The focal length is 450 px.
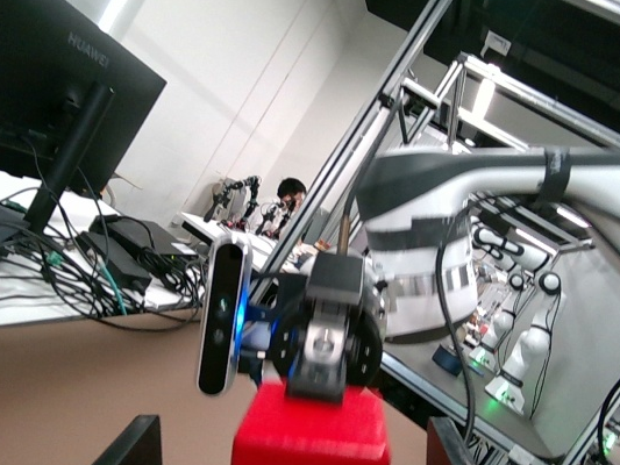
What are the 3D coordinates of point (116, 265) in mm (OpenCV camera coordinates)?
(-396, 69, 934)

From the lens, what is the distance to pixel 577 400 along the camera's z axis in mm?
1901

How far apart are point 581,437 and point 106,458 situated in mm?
2063

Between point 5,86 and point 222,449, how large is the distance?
2.202ft

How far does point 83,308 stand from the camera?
0.767 meters

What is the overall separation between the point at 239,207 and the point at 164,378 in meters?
1.881

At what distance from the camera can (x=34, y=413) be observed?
0.487 meters

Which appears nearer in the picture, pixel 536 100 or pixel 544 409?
pixel 536 100

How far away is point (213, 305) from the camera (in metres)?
0.329

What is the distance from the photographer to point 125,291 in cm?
92.0

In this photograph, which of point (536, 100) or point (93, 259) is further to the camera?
point (536, 100)

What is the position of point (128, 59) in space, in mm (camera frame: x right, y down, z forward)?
(-369, -351, 944)

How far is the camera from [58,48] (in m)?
0.799

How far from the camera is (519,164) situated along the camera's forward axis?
1.358 ft

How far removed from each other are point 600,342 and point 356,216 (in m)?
2.086

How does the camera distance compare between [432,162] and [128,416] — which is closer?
[432,162]

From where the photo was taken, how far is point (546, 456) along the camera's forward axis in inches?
65.69

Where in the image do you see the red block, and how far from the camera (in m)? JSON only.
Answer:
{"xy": [310, 459], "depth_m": 0.204}
